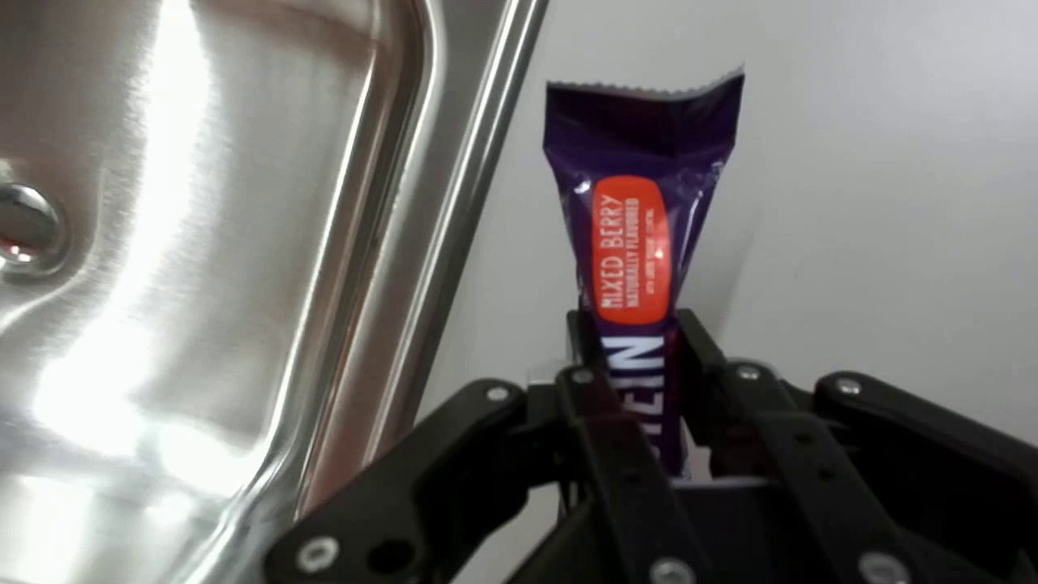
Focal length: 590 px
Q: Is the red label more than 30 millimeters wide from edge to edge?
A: no
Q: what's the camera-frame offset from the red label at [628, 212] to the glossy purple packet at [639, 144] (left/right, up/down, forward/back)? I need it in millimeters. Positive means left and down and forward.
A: [-2, -17, -1]
